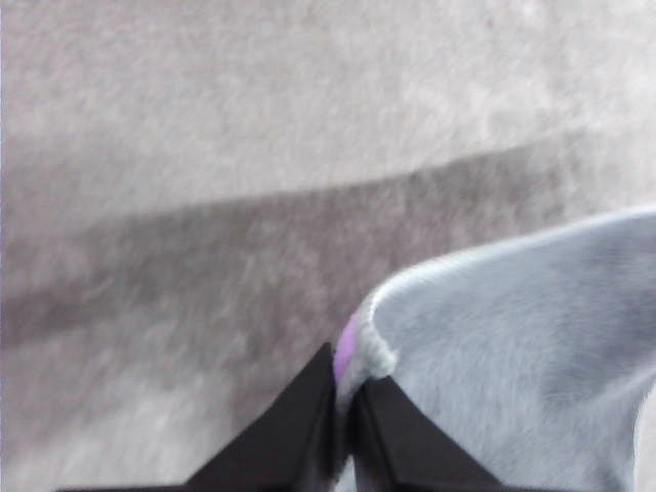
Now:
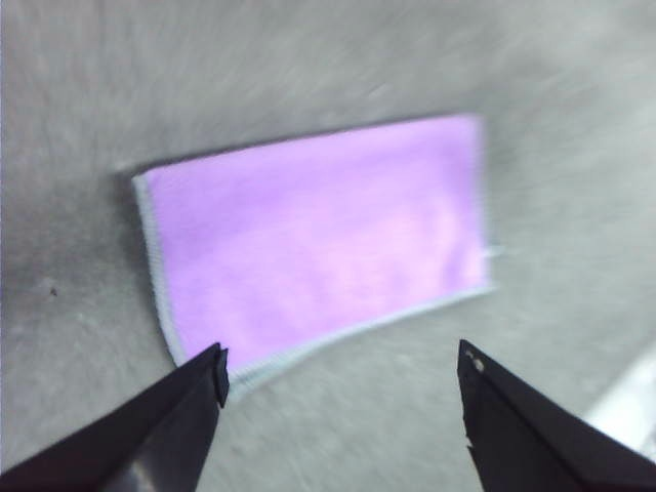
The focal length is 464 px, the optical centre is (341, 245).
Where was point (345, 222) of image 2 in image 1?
out of view
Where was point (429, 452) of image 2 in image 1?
out of view
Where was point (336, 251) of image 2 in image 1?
out of view
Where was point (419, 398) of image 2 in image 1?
out of view
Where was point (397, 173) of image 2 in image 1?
out of view
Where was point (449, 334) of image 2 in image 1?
out of view
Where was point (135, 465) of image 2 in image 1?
on the gripper
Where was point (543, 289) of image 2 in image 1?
out of view
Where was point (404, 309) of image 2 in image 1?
out of view
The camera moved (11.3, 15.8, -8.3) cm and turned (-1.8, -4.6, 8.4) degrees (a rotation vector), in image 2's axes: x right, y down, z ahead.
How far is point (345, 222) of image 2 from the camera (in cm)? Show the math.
Match in image 1: out of view, so can't triangulate
Depth ≈ 28.2 cm
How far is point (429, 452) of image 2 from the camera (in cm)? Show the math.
Match in image 1: out of view, so can't triangulate
Depth ≈ 30.7 cm
